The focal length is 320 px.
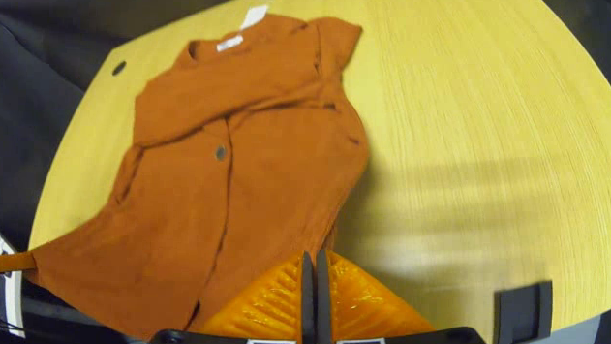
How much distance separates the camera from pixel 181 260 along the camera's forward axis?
35.0 centimetres

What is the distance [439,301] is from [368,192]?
6.01 inches

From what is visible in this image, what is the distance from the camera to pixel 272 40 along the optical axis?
498mm

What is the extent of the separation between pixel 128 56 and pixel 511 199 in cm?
89.1

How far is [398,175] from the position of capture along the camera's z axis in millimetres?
331

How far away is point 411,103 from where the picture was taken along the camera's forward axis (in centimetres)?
36.5

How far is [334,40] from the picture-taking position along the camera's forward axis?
1.443ft

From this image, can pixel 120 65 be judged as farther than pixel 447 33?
Yes

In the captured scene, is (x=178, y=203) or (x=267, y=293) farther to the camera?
(x=178, y=203)

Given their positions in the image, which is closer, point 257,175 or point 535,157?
point 535,157

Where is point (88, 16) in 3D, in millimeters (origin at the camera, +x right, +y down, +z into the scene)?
(-570, -418, 559)

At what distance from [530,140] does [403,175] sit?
0.520 feet

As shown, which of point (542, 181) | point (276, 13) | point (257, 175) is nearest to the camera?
point (542, 181)

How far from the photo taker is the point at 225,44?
0.544 meters

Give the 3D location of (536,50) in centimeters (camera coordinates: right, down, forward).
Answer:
(31.9, -17.3, 30.7)

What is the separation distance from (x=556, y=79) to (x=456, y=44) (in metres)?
0.157

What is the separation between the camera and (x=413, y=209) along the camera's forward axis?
307 millimetres

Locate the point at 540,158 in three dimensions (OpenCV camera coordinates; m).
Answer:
(0.259, -0.005, 0.274)

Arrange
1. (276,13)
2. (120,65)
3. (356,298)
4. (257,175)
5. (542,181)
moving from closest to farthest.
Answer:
1. (356,298)
2. (542,181)
3. (257,175)
4. (276,13)
5. (120,65)

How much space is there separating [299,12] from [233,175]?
374 millimetres

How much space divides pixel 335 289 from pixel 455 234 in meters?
0.215

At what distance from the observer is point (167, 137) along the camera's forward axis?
45.9cm

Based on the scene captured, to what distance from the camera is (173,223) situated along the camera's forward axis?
385mm
